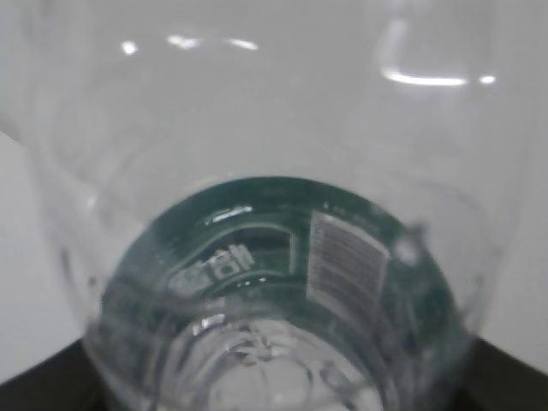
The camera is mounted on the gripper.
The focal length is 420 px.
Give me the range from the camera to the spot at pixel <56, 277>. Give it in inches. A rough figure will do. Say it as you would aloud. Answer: thirteen inches
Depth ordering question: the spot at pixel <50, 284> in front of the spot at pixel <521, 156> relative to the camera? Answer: yes
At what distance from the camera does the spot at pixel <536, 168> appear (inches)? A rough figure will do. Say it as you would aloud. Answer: sixteen inches
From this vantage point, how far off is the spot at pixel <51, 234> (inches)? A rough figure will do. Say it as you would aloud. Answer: fourteen inches
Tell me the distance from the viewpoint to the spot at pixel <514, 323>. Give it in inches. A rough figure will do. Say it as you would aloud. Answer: seventeen inches
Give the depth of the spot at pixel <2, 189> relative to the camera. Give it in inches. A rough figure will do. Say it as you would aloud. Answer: fifteen inches
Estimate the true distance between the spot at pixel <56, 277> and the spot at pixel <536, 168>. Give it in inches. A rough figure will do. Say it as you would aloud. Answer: seventeen inches
